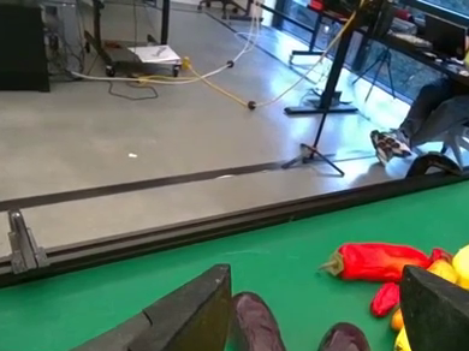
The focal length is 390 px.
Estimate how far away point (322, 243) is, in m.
0.449
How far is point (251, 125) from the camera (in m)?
2.509
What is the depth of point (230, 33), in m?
4.030
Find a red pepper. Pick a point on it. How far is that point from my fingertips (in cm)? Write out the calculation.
Where the fingertips would meet: pixel (309, 288), depth ~ 11.0 cm
Red pepper: pixel (367, 262), depth ~ 39.9 cm
Ahead = object depth - fingertip depth = 39.9 - 11.0 = 28.9 cm
Right of the fingertips ~ 8.6 cm
Down from the fingertips ~ 2.5 cm
Straight-line distance = sqrt(ahead**2 + right**2 + down**2) = sqrt(28.9**2 + 8.6**2 + 2.5**2) = 30.3 cm
